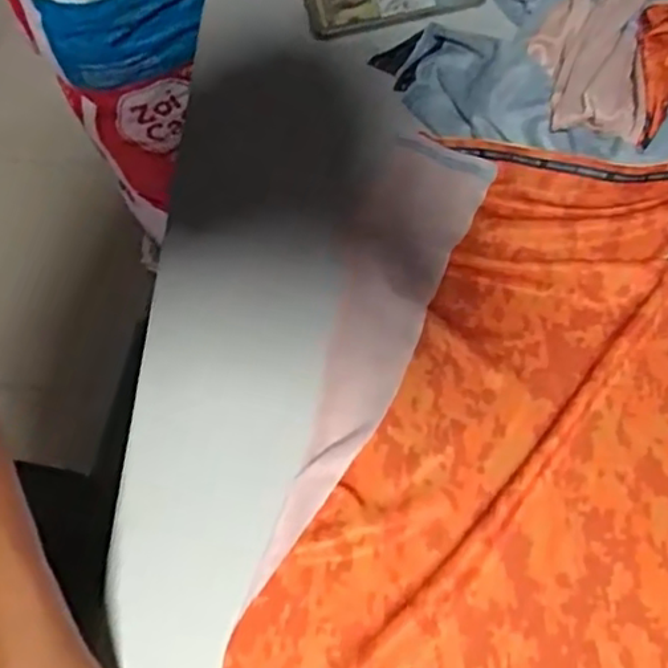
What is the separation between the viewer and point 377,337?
0.567 meters

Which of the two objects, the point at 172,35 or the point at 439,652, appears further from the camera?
the point at 172,35

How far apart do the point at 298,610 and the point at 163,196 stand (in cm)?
80.0

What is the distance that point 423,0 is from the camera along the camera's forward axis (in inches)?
26.81

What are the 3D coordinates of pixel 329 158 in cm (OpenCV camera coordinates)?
(-0.4, -15.6, 66.4)

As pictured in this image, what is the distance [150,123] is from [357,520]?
0.727 meters

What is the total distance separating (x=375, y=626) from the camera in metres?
0.477

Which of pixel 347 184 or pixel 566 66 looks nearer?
pixel 566 66

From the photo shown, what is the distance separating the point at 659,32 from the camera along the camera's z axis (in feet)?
1.824

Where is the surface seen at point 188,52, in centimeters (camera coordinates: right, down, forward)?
(-18.5, -36.3, 97.2)

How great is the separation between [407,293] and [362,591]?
0.211 m

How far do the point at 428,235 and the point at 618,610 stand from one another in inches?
11.70

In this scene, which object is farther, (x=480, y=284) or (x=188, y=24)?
(x=188, y=24)

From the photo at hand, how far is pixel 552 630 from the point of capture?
461 millimetres

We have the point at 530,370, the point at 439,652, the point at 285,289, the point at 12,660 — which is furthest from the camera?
the point at 285,289

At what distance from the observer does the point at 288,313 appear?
612 millimetres

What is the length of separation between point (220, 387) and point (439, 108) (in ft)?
0.973

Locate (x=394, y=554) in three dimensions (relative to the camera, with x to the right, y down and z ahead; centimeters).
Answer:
(3.9, 13.9, 49.1)

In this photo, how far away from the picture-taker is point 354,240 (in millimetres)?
625

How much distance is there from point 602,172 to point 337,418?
26.8 cm

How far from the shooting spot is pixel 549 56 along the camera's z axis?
0.618 m

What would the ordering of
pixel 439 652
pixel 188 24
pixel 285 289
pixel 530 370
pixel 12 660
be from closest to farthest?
pixel 12 660
pixel 439 652
pixel 530 370
pixel 285 289
pixel 188 24

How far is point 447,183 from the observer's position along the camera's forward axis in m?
0.602
